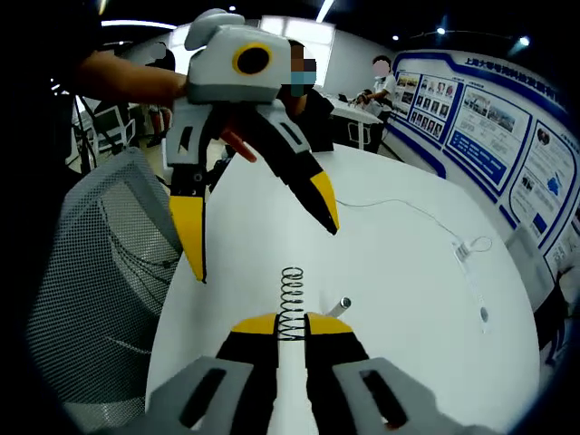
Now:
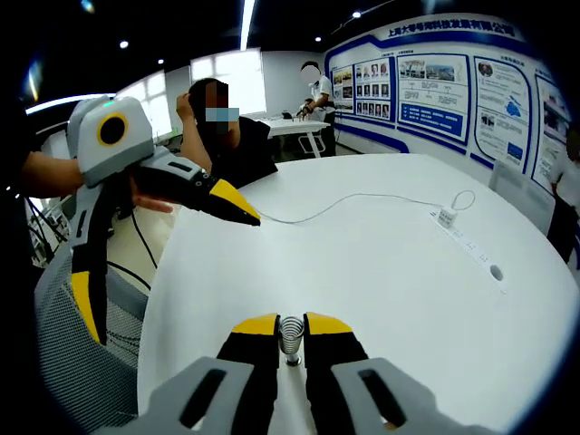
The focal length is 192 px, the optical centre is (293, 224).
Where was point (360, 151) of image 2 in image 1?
[400, 158]
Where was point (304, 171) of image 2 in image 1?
[356, 160]
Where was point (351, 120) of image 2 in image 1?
[401, 125]
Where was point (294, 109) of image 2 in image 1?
[352, 94]
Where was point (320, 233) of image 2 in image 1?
[364, 222]
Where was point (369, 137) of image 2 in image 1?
[413, 148]
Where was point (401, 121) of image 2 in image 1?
[449, 146]
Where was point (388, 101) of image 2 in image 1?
[443, 122]
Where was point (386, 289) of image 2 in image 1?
[405, 288]
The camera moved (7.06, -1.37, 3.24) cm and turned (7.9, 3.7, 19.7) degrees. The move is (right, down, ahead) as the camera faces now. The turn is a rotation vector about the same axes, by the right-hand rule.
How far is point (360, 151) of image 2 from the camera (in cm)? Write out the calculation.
Same point in image 1: (400, 158)
Lens distortion: too large to triangulate
Estimated depth ≈ 343.3 cm
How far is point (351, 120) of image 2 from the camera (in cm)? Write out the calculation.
Same point in image 1: (401, 125)
Lens distortion: too large to triangulate
Estimated depth ≈ 337.0 cm
